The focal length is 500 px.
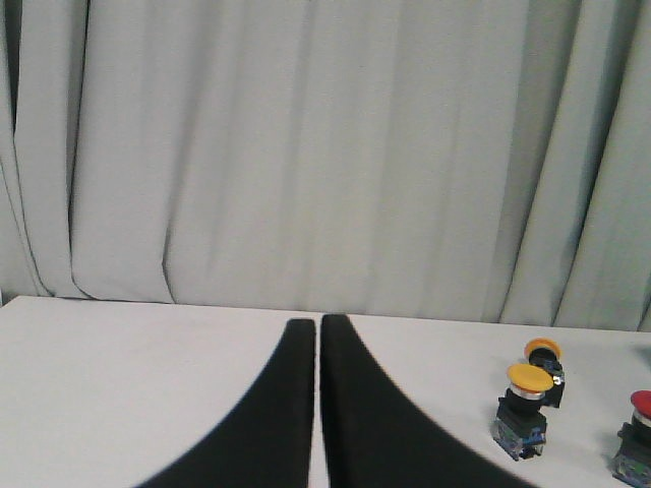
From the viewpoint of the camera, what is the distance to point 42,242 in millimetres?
620

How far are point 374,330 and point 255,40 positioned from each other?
1.268 feet

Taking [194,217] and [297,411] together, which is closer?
[297,411]

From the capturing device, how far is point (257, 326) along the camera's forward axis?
2.081ft

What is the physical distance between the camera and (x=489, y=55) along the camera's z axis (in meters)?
0.58

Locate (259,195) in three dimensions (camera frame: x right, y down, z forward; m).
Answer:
(-0.083, -0.033, 0.628)

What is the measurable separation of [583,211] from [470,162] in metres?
0.18

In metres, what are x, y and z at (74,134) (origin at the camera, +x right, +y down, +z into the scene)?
(-0.295, -0.102, 0.590)

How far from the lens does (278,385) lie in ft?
0.28

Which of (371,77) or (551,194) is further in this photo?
(551,194)

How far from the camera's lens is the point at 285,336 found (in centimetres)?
10.5

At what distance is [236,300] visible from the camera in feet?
2.22

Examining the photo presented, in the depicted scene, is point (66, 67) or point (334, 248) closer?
point (66, 67)

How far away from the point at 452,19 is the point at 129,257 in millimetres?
484

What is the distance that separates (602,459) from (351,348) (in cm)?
47.1

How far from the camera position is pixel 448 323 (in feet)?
2.25

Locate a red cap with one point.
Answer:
[641, 402]

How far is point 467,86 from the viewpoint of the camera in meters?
0.59
